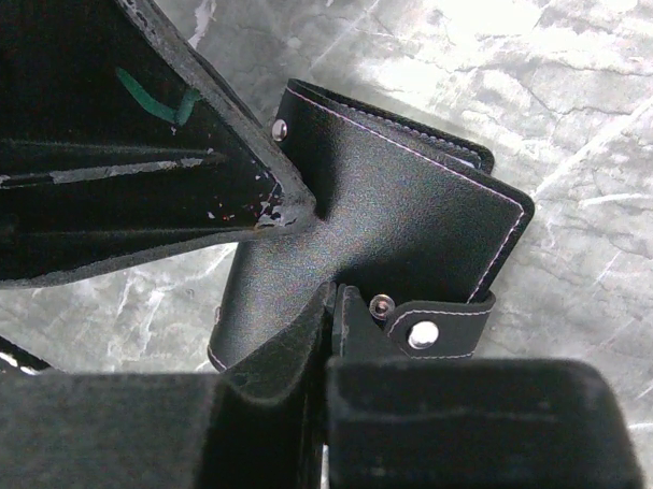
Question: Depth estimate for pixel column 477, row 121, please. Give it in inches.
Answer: 5.6 inches.

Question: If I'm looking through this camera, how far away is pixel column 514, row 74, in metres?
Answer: It's 0.136 metres away.

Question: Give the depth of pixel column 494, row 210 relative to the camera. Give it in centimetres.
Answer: Around 12.9 centimetres.

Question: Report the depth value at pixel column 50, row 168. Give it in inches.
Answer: Around 3.6 inches.

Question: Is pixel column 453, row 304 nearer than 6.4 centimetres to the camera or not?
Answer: Nope.

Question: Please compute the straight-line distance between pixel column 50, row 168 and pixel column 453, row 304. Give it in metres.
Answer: 0.108 metres

